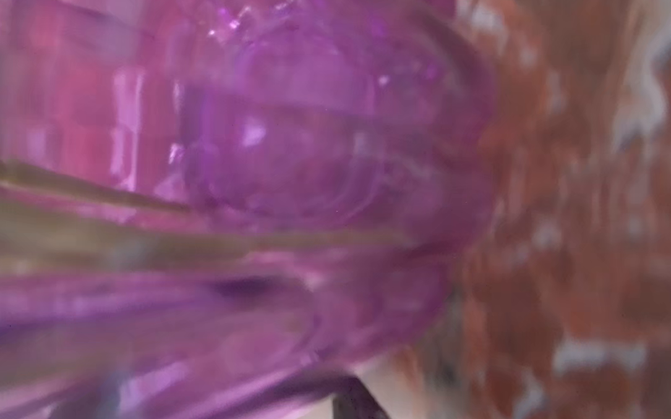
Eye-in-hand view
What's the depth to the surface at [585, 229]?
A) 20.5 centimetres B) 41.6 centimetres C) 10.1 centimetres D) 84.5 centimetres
C) 10.1 centimetres
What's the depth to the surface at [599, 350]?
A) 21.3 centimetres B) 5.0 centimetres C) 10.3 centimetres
C) 10.3 centimetres
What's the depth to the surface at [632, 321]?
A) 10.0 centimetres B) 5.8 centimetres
A) 10.0 centimetres
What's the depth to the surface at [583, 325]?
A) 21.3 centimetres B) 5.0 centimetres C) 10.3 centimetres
C) 10.3 centimetres
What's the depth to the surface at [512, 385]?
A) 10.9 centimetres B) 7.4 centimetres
A) 10.9 centimetres
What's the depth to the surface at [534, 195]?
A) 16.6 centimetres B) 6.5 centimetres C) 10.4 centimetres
C) 10.4 centimetres
